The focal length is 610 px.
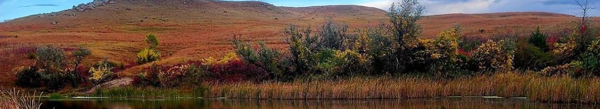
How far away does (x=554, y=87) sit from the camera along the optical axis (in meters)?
23.8

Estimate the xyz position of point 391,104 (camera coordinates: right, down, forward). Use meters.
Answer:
(3.69, 2.04, 25.29)

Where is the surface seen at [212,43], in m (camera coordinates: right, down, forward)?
(-9.23, -1.21, 64.21)

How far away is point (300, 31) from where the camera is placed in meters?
38.0

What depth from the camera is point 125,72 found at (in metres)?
42.0

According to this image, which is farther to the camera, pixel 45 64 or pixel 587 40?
pixel 45 64

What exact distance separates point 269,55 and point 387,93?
8636 millimetres

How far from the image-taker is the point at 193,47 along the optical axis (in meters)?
59.0

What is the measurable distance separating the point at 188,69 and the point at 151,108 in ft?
30.7

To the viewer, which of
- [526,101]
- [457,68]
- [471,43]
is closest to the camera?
[526,101]

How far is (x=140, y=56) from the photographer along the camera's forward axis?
1975 inches

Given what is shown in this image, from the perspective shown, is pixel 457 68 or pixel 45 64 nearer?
pixel 457 68

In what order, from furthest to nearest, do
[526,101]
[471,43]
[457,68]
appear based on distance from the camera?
[471,43]
[457,68]
[526,101]

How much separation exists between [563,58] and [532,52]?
6.84 ft

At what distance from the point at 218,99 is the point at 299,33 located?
23.8 feet

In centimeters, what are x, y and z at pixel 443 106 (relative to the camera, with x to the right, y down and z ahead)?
(550, 200, 2406)

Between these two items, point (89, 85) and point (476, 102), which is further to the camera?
point (89, 85)

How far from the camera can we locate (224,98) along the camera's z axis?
3097 cm

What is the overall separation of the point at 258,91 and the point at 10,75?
2148cm

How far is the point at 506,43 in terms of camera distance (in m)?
31.1

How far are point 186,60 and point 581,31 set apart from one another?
26.0m

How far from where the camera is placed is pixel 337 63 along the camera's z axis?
32.0 metres

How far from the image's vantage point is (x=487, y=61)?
29.9 metres
